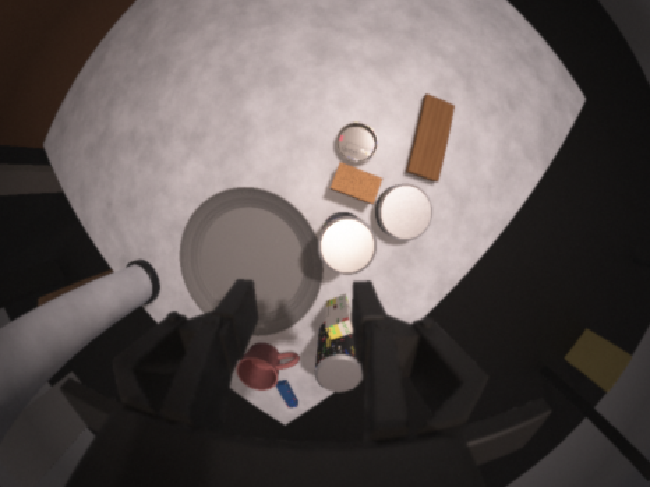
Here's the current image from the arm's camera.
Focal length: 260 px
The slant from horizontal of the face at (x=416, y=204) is 0 degrees.
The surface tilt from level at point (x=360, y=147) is 0 degrees.
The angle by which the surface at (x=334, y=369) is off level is 0 degrees.
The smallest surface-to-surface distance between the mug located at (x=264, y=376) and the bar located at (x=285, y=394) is 0.031 m.
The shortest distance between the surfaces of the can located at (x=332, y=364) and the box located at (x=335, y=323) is 0.012 m.
